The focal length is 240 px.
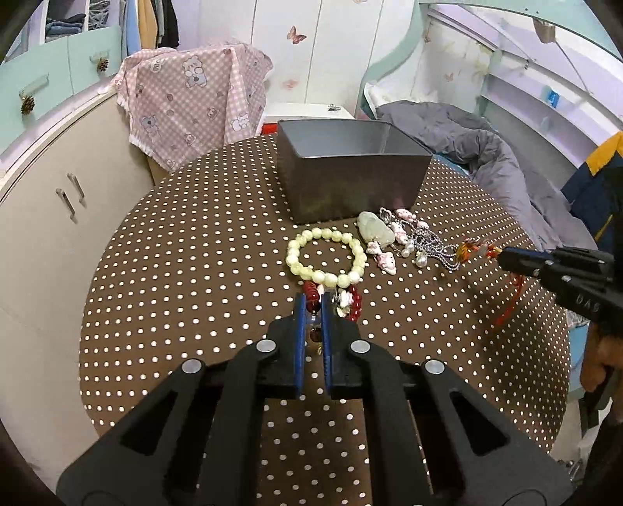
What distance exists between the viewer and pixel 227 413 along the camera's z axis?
4.7 centimetres

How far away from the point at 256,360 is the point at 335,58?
1.714 metres

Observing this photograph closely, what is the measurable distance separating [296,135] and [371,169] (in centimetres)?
10.0

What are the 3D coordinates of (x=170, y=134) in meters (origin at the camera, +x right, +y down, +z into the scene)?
(-0.568, -0.427, 0.774)

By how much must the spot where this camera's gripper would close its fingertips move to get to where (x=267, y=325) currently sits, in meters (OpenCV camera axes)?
(-0.031, 0.024, 0.027)

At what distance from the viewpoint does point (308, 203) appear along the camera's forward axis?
0.210 meters

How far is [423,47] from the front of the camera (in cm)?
117.4

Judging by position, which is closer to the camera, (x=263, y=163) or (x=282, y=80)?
(x=263, y=163)

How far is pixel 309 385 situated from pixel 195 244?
0.485ft

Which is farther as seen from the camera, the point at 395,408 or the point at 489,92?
the point at 489,92

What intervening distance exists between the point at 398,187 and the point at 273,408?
218mm

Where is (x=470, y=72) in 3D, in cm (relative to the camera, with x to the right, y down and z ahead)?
(130.5, -139.1, 129.3)

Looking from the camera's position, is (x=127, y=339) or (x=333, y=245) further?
(x=333, y=245)

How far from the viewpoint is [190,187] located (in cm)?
24.7

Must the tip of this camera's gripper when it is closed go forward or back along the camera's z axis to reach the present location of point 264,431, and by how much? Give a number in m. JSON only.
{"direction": "back", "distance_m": 0.023}

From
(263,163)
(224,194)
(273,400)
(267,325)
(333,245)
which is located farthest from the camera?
(263,163)

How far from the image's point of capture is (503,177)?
2.259 ft

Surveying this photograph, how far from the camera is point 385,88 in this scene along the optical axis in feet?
4.605

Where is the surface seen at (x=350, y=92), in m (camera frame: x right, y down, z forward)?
(0.268, -1.044, 1.452)

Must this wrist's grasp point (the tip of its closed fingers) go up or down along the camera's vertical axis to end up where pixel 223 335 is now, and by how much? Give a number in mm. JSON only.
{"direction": "down", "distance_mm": 30}

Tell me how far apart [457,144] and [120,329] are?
4.430ft

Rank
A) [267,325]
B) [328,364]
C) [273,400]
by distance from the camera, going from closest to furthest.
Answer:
[328,364] → [273,400] → [267,325]

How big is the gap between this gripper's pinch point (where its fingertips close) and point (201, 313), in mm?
85

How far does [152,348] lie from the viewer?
12.9cm

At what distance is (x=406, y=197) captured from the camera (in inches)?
9.57

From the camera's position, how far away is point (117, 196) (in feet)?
2.170

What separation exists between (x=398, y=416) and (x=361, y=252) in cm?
16.4
